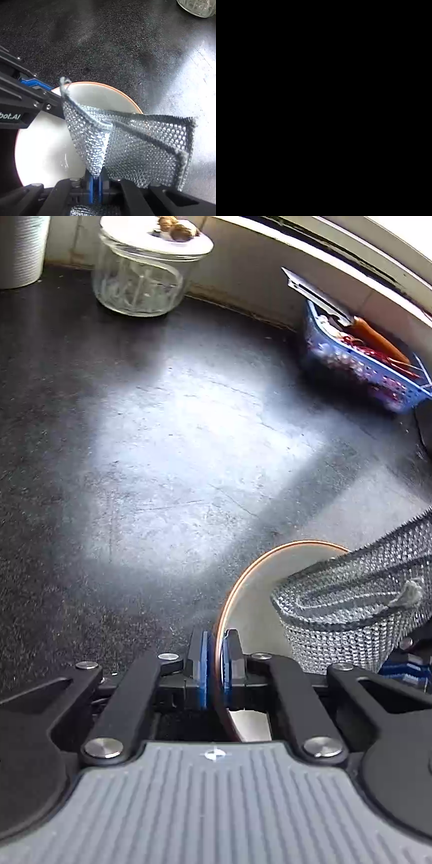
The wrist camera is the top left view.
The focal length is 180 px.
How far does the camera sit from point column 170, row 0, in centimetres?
About 29.7 centimetres from the camera.
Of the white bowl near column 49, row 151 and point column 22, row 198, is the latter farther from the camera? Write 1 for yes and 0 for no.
0
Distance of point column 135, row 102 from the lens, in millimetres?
Roughly 212 millimetres.
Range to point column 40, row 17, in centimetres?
Roughly 27.7 centimetres.
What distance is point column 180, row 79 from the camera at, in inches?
It's roughly 8.9 inches from the lens.
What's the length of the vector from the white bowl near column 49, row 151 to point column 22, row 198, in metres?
About 0.082 metres apart.
